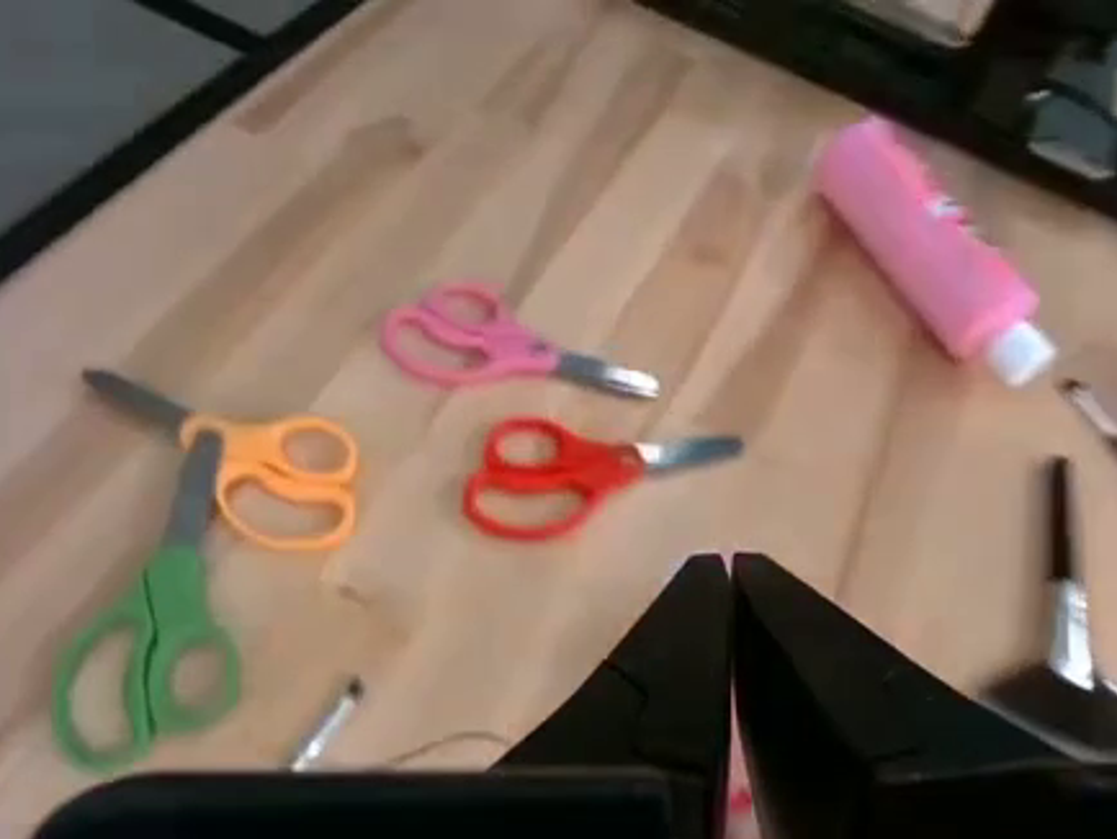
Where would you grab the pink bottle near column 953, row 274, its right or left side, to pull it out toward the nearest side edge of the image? right
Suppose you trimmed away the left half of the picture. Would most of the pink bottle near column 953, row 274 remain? yes
